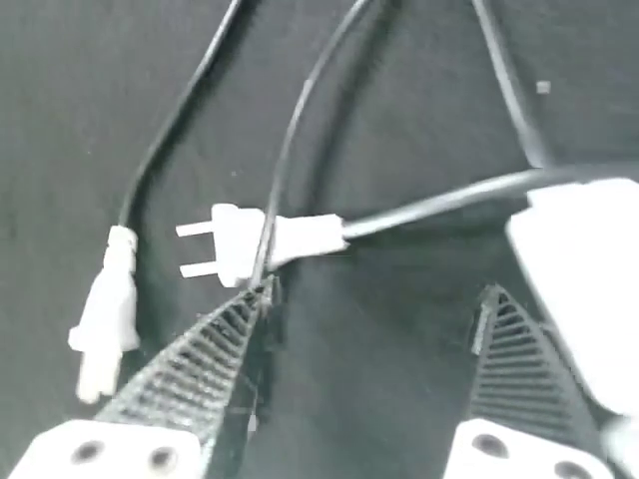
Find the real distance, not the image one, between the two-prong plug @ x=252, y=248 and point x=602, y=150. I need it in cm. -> About 10.4 cm.
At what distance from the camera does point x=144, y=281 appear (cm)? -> About 16.5 cm.
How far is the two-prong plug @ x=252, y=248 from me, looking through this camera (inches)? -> About 5.7 in.
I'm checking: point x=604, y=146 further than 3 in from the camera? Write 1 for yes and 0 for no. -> 1
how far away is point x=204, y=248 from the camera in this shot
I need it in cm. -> About 15.7 cm.
